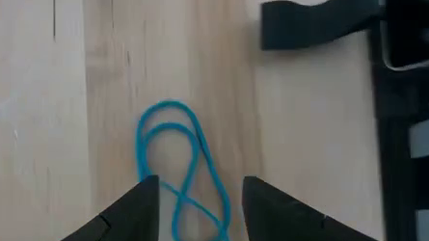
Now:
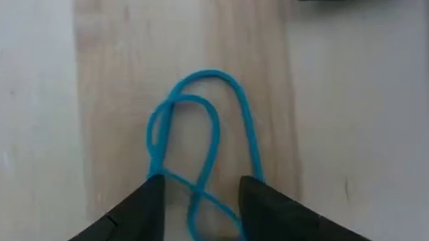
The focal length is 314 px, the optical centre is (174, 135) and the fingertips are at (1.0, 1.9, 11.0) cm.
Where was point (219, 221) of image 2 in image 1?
[200, 223]
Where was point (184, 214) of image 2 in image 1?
[170, 217]
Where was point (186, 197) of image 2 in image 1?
[172, 202]
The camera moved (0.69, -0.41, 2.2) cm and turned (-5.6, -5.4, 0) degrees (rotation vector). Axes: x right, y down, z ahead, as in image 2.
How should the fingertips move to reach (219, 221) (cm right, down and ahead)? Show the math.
Same point in image 1: (200, 223)
Lens distortion: small
Without the rotation = (200, 223) rotated by (5.6, 5.4, 0) degrees = (229, 192)
Disparity in y = 192 - 221 = -29 px
Pixels from centre = 192 - 135 = 57 px
Depth = (focal length × move down - pixels from centre × move ahead) / disparity = (314 × (-0.41) - 57 × 2.2) / (-29) = (-128.74 - 125.4) / (-29) = -254.14 / (-29) = 8.8 cm
Right of the camera = (x - centre x) × depth / focal length = (219 - 174) × 8.8 / 314 = 1.3 cm
Down from the camera = (y - centre y) × depth / focal length = (221 - 135) × 8.8 / 314 = 2.4 cm
Offset = (right, down, depth) - fingertips = (1.3, 2.4, 8.8) - (1.0, 1.9, 11.0) = (0.3, 0.5, -2.2) cm
If I closed now, would that point be between the fingertips? yes
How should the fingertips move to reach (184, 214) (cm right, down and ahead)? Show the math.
Same point in image 1: (170, 217)
Lens distortion: small
Without the rotation = (170, 217) rotated by (5.6, 5.4, 0) degrees = (199, 185)
Disparity in y = 185 - 214 = -29 px
Pixels from centre = 185 - 135 = 50 px
Depth = (focal length × move down - pixels from centre × move ahead) / disparity = (314 × (-0.41) - 50 × 2.2) / (-29) = (-128.74 - 110) / (-29) = -238.74 / (-29) = 8.2 cm
Right of the camera = (x - centre x) × depth / focal length = (184 - 174) × 8.2 / 314 = 0.3 cm
Down from the camera = (y - centre y) × depth / focal length = (214 - 135) × 8.2 / 314 = 2.1 cm
Offset = (right, down, depth) - fingertips = (0.3, 2.1, 8.2) - (1.0, 1.9, 11.0) = (-0.7, 0.2, -2.8) cm
If I closed now, would that point be between the fingertips? maybe
